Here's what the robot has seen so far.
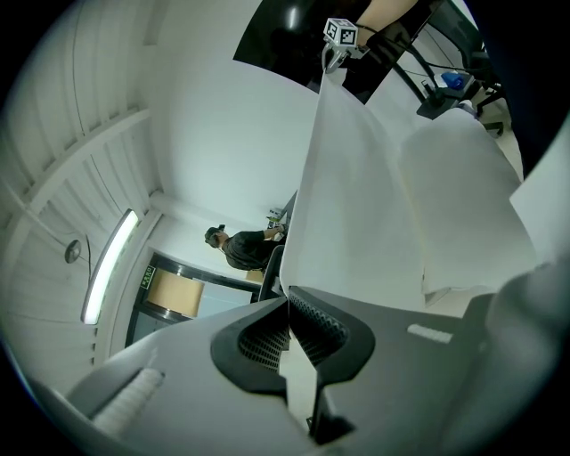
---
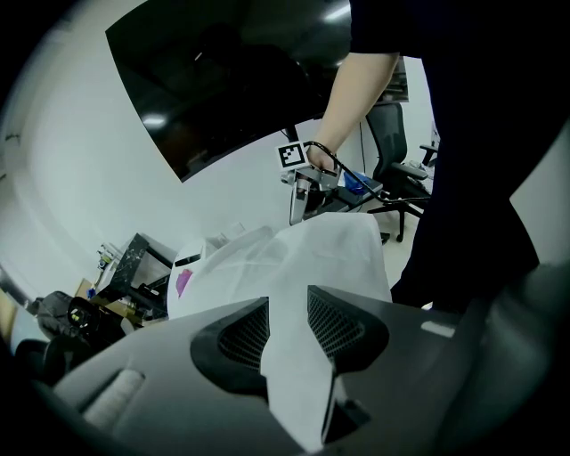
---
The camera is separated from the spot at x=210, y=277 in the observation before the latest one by 2.01 meters.
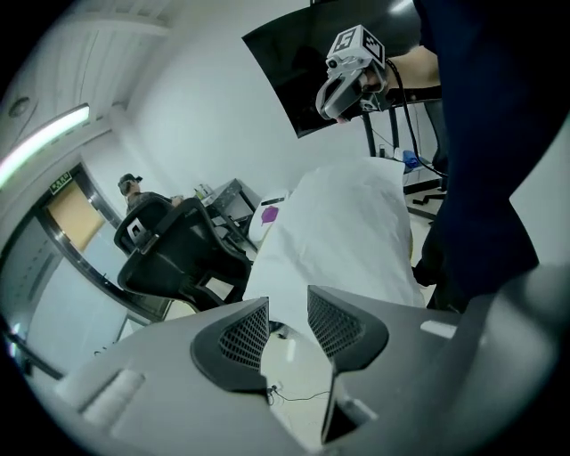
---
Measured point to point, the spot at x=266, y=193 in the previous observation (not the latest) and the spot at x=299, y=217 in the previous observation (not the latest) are 0.75 meters apart.
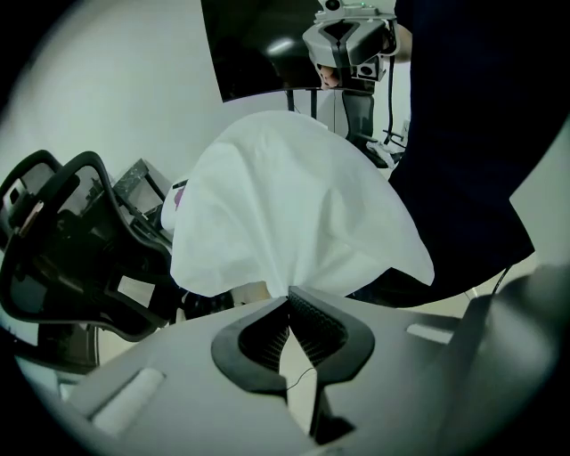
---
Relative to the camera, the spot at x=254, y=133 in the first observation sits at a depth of 1.08 meters.
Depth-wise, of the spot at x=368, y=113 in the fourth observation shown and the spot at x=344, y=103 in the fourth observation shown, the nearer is the spot at x=344, y=103 in the fourth observation shown.
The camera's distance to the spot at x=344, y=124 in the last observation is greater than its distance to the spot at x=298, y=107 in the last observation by 0.26 meters.
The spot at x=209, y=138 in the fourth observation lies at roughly 0.97 meters from the camera.
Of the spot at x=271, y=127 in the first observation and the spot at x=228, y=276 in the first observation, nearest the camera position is the spot at x=271, y=127 in the first observation.
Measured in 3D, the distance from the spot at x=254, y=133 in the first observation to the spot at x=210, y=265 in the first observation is 1.88 meters.
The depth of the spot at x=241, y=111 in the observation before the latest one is 0.97 meters.
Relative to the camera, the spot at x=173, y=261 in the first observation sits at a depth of 1.81 meters.
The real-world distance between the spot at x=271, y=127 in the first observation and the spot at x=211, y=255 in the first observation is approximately 1.95 meters.
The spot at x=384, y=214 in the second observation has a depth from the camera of 1.18 meters.
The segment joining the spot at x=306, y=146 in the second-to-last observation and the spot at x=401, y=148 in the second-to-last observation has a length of 0.94 meters.
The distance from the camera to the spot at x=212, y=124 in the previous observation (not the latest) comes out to 1.06 meters.
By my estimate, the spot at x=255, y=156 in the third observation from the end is 0.82 meters from the camera.
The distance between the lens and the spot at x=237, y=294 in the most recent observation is 0.83 meters.
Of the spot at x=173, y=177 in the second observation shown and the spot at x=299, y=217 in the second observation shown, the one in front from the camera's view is the spot at x=299, y=217 in the second observation shown.
